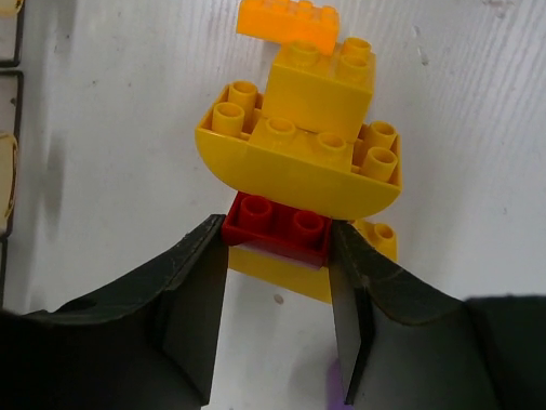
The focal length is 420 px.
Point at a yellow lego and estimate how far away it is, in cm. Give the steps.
Pixel: (279, 20)
Opposite edges: (239, 8), (337, 33)
Size in pixels = sqrt((337 - 239)^2 + (33 - 8)^2) = 101 px
True size: about 3.2 cm
Distance = focal length * true size / size in pixels = 420 * 3.2 / 101 = 13.3 cm
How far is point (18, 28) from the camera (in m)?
0.172
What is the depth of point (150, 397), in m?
0.070
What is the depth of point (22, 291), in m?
0.206
